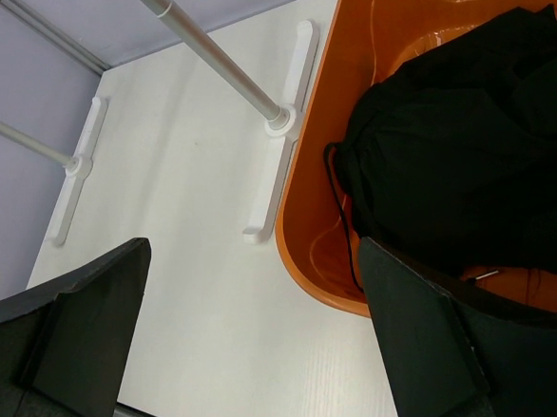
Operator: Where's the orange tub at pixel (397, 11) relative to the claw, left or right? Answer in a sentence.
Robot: In this image, the orange tub sits on the gripper's right.
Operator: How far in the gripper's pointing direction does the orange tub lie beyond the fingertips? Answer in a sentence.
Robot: The axial distance from the jaws to the orange tub is 0.362 m.
